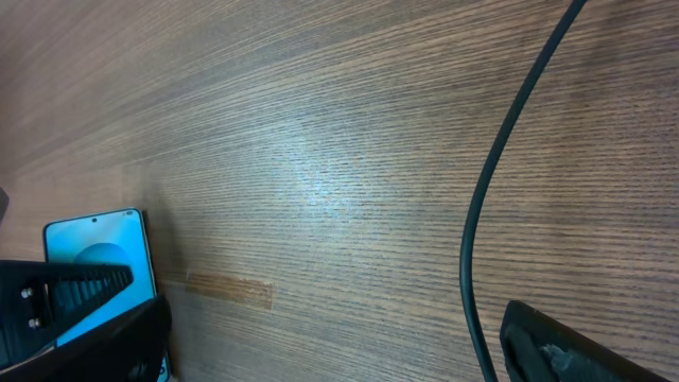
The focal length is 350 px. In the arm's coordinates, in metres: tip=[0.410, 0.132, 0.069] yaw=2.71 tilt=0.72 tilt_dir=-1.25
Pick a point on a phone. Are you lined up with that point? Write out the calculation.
Phone: pixel (102, 238)
Going straight down, the gripper lands at: (424, 275)
Gap right in the picture ≈ -0.253 m
Gap up in the picture ≈ 0.009 m
Picture right, in the arm's axes = (cos(yaw), sin(yaw)) = (cos(2.71), sin(2.71)) = (-0.908, 0.418)
Picture up, in the arm's axes = (-sin(yaw), cos(yaw)) = (-0.418, -0.908)
Move = gap right * picture right + gap up * picture up = -0.253 * (-0.908, 0.418) + 0.009 * (-0.418, -0.908) = (0.226, -0.114) m
New position = tip + move = (0.410, 0.132) + (0.226, -0.114) = (0.636, 0.018) m
Distance to move = sqrt(0.226^2 + (-0.114)^2) = 0.253 m
Lined up (within 0.02 m)? 0.253 >= 0.02, so no
